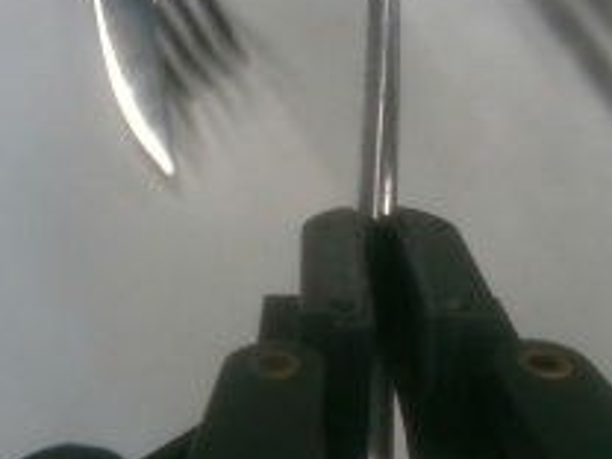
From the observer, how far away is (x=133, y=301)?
6.73 inches

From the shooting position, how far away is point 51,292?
17.3 centimetres

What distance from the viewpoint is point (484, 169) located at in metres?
0.166

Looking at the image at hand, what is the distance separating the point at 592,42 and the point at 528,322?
7.6cm

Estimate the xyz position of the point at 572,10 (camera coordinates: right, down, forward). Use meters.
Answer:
(0.071, -0.059, 0.168)

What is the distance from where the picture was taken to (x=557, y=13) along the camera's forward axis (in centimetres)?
16.8

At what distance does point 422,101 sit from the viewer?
0.555ft

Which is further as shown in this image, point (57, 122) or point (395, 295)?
point (57, 122)

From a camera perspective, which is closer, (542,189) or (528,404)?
(528,404)

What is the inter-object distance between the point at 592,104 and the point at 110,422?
0.151 meters

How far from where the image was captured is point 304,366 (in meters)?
0.068

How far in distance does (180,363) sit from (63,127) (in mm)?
72

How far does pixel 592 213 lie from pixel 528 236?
18mm

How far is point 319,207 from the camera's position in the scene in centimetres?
16.9

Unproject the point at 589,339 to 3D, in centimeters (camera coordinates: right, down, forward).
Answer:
(7.2, 2.8, 16.1)

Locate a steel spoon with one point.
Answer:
(378,69)

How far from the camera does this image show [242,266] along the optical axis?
0.556ft

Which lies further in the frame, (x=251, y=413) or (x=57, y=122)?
(x=57, y=122)
